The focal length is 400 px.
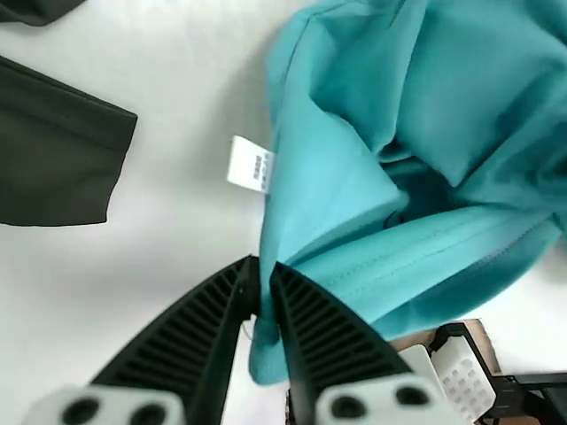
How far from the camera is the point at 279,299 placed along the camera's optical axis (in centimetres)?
11.6

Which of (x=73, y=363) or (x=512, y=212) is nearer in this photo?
(x=512, y=212)

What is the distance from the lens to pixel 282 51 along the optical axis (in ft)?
0.527

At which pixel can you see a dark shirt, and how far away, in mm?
(53, 150), 183 mm

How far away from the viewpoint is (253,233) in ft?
0.707

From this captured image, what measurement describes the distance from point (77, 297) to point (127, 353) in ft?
0.545

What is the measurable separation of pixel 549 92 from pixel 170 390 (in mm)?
155

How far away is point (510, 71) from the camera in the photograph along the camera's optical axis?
14.9 cm

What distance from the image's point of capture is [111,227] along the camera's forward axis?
21.0 centimetres

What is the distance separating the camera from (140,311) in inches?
9.32

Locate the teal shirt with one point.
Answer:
[399, 124]

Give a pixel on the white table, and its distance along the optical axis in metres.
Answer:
[160, 72], 0.176 metres

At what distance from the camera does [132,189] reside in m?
0.201

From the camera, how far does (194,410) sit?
0.076m

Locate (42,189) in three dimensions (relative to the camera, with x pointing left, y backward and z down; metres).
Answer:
(0.113, -0.190, -0.012)

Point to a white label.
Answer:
(250, 165)

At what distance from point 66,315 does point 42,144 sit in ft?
0.353

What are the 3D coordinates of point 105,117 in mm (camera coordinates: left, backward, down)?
(79, -179, -43)

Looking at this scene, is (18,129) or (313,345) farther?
(18,129)

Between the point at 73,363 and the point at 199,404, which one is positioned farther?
the point at 73,363

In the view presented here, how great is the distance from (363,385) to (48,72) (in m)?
0.180
